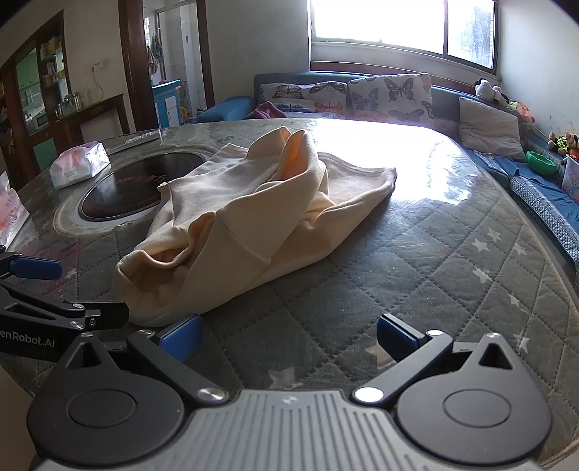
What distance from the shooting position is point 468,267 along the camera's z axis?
208 mm

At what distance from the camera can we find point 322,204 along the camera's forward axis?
0.237 meters

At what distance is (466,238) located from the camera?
23.9 cm

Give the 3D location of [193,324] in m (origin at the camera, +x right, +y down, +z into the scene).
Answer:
(-0.044, 0.033, 0.112)

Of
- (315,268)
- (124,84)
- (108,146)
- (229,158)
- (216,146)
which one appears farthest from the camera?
(124,84)

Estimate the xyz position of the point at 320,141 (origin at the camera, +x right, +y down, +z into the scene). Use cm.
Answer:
(5.7, -20.4, 46.6)

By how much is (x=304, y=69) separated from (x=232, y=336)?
2.119 metres

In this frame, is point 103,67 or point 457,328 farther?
point 103,67

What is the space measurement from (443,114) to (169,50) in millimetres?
4025

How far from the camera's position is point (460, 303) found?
18.0 cm

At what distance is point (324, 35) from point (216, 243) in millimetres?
2862

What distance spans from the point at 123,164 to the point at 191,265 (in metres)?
0.440

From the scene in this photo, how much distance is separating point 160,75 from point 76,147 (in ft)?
12.445

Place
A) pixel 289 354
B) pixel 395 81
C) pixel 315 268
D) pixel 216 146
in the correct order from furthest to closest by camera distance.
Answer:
pixel 395 81 > pixel 216 146 > pixel 315 268 > pixel 289 354

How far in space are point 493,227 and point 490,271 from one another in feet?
0.300

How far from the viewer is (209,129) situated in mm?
588

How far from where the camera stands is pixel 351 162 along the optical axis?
0.386 meters

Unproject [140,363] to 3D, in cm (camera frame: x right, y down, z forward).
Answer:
(-4.8, 3.6, 7.1)

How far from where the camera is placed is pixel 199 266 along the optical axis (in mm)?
173

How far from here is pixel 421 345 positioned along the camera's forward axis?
83mm

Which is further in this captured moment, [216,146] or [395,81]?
[395,81]

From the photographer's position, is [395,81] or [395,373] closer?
[395,373]

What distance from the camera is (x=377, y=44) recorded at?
1.985 meters
